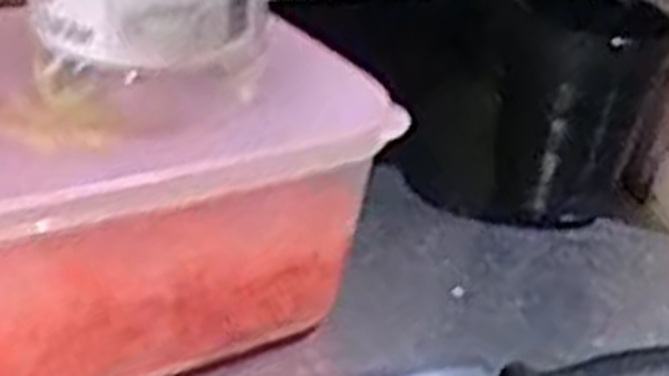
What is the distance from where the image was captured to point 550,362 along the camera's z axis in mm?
557

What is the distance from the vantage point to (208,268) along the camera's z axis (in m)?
0.502

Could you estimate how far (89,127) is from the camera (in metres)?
0.496

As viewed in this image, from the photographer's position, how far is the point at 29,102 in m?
0.508

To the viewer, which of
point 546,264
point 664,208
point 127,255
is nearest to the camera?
point 127,255

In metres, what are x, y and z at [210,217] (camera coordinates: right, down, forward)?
(-0.045, 0.011, 0.487)

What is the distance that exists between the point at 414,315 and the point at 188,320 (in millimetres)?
122

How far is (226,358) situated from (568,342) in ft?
0.501

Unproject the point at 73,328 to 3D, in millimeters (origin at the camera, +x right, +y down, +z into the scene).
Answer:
(-94, 50, 475)

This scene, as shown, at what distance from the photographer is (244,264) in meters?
0.515

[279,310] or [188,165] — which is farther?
[279,310]

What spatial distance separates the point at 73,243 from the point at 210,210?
54 mm

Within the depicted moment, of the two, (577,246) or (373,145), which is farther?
(577,246)

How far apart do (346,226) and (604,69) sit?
0.570 ft

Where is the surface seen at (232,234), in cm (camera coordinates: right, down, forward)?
(-3.8, 1.7, 50.0)

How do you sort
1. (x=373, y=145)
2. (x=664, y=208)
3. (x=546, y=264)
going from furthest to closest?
(x=664, y=208) → (x=546, y=264) → (x=373, y=145)

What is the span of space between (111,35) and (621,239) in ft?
1.041

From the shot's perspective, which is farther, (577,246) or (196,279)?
(577,246)

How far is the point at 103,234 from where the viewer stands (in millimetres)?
461

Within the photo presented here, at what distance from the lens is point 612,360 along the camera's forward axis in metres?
0.558

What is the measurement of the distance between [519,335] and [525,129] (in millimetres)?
121

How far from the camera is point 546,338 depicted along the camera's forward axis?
0.587 meters

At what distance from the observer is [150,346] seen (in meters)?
0.505
